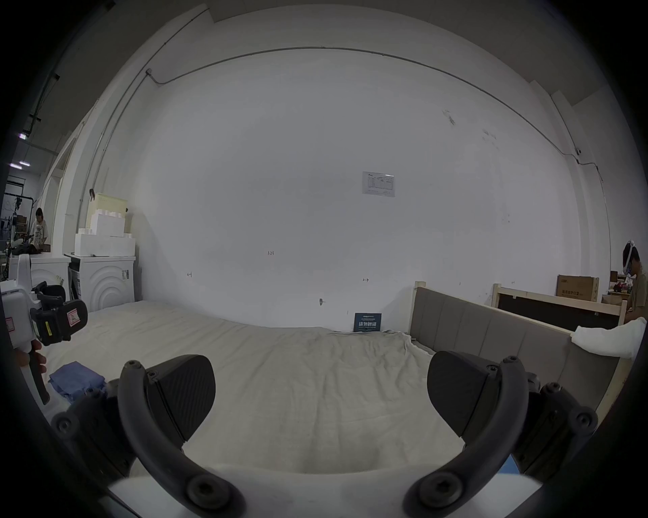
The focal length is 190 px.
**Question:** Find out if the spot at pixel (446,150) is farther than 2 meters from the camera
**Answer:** No

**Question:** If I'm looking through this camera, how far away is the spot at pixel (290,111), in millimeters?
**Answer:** 1181 millimeters

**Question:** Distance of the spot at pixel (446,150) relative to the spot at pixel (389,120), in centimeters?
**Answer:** 51.1 centimeters

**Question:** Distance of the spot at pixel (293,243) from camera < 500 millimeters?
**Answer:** No

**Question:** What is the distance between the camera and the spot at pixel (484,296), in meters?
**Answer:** 1.180 meters

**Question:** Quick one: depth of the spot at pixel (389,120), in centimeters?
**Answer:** 118.0 centimeters

